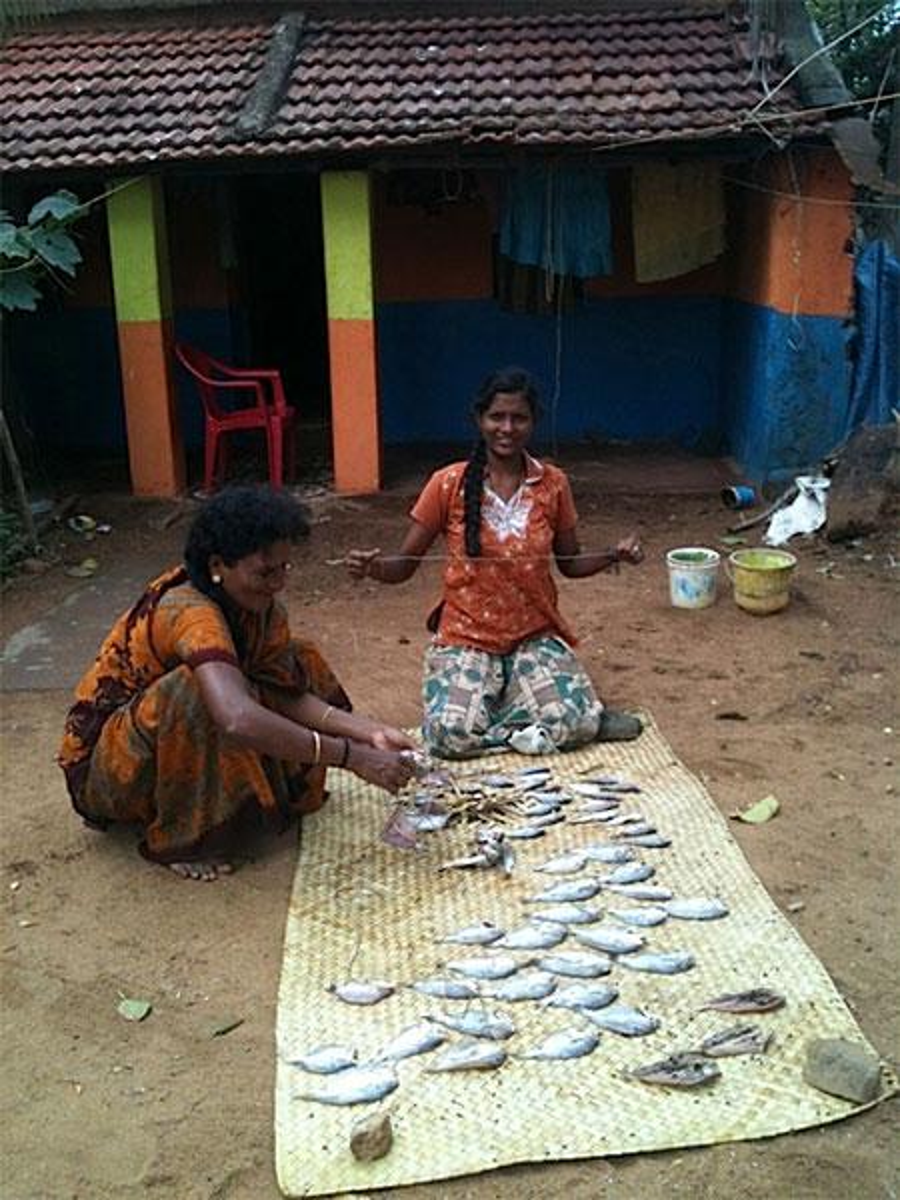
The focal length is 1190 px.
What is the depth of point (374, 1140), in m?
2.58
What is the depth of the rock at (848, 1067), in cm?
271.9
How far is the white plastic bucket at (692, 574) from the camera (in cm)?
639.5
